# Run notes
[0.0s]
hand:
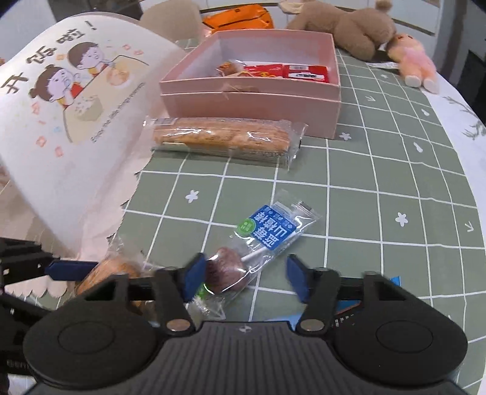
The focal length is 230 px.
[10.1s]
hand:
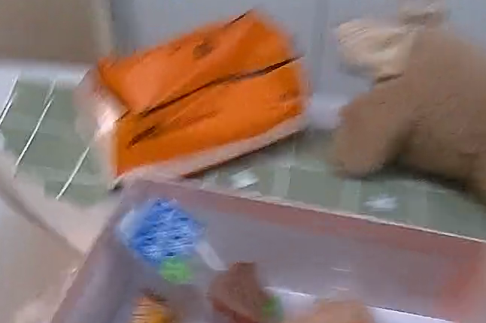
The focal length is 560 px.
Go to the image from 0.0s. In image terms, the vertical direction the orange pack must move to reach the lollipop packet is down.
